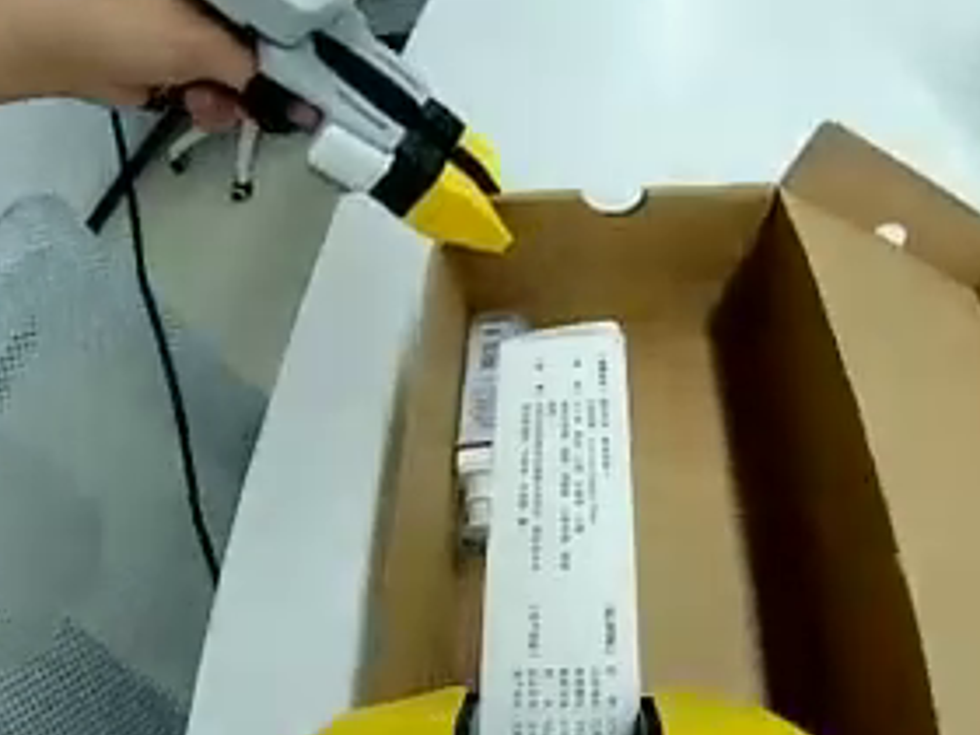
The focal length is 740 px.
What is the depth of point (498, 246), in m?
0.318
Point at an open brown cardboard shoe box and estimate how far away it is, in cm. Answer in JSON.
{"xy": [838, 491], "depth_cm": 25.0}
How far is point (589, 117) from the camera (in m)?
0.530
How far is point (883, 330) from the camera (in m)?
0.282
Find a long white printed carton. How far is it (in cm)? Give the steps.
Location: (558, 614)
Opposite edges: (484, 619), (635, 619)
Apparent size = 635 − 484 = 151 px
True size ≈ 2.6 cm
Depth = focal length × true size / apparent size = 740 × 2.6 / 151 = 12.7 cm
